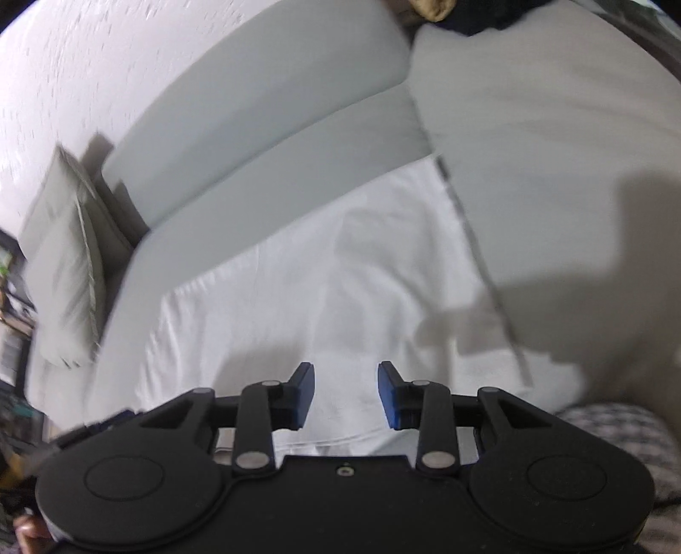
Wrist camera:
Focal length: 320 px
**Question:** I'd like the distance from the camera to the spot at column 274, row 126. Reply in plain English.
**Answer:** The spot at column 274, row 126 is at a depth of 0.612 m.

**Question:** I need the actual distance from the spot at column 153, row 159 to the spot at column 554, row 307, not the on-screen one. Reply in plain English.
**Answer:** The 3D distance between the spot at column 153, row 159 and the spot at column 554, row 307 comes to 0.954 m.

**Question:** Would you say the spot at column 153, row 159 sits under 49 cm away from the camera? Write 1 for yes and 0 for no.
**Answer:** 0

